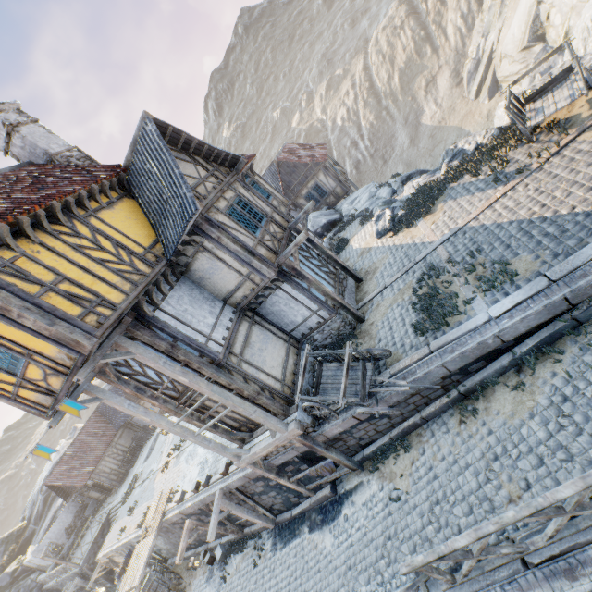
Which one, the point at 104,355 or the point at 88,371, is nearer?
the point at 88,371

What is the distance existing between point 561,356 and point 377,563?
742cm

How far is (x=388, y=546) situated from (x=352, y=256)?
1183 cm

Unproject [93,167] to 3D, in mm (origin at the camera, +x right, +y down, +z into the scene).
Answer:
(-7159, -4538, 10484)

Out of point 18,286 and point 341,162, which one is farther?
point 341,162

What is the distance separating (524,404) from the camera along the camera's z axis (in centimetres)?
680

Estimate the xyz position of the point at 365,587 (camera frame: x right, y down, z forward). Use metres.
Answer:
(1.98, 8.28, 8.40)

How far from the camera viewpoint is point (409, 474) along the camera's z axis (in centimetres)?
873

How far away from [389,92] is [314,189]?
3273 centimetres

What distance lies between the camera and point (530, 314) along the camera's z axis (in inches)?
252

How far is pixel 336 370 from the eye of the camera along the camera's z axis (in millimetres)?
9602

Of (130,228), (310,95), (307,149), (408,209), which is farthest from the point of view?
(310,95)

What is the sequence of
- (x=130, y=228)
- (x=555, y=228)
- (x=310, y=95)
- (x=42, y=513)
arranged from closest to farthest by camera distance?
1. (x=555, y=228)
2. (x=130, y=228)
3. (x=42, y=513)
4. (x=310, y=95)

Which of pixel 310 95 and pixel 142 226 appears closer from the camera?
pixel 142 226

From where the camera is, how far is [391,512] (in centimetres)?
871

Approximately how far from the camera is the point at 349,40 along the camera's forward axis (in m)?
61.9

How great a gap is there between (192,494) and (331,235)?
16829 mm

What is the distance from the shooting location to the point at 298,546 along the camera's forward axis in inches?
466

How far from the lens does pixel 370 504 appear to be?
31.3 feet

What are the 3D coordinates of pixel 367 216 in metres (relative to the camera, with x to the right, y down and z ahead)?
(4.18, -4.61, 17.27)

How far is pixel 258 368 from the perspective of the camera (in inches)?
391

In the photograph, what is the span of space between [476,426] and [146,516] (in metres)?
19.7

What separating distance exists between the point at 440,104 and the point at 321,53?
48463 mm
